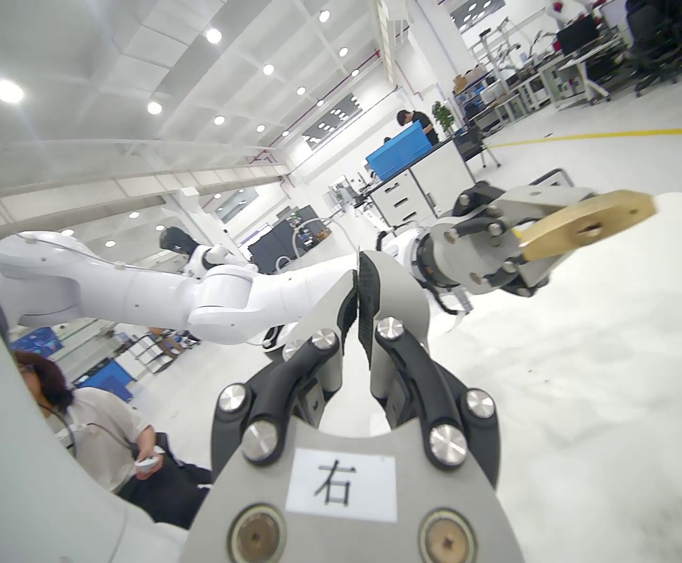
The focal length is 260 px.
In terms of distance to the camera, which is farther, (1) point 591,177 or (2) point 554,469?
(1) point 591,177

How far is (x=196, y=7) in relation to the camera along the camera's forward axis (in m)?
2.470

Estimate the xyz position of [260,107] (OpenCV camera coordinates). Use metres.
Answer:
(-1.807, -3.423, 5.120)

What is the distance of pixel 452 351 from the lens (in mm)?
413

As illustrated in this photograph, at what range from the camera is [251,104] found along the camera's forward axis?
4.835 meters

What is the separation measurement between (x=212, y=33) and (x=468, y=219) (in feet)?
14.229

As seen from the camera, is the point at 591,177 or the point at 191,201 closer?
the point at 591,177

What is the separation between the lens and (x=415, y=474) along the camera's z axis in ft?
0.187

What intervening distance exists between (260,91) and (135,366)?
598.0cm

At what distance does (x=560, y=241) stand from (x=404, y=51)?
7.380 m

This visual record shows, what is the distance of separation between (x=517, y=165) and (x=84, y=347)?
7894 mm

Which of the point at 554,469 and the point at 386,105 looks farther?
the point at 386,105

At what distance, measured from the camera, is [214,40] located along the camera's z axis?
2.959 meters

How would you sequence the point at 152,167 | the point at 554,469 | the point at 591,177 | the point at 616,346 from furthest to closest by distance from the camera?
the point at 152,167 > the point at 591,177 > the point at 616,346 > the point at 554,469

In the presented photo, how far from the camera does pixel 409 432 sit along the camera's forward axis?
0.064 m

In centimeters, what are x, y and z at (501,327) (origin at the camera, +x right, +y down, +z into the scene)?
(24.0, 8.8, 38.5)

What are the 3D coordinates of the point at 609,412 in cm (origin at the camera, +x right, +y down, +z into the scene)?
(24.4, 13.2, 21.3)

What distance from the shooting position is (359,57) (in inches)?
228.63

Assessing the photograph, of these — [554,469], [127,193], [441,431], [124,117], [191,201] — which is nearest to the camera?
[441,431]

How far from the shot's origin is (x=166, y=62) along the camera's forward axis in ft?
9.377

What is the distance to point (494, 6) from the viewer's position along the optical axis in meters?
4.633

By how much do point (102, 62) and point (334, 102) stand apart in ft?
16.465

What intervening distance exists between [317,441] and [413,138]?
2191 millimetres
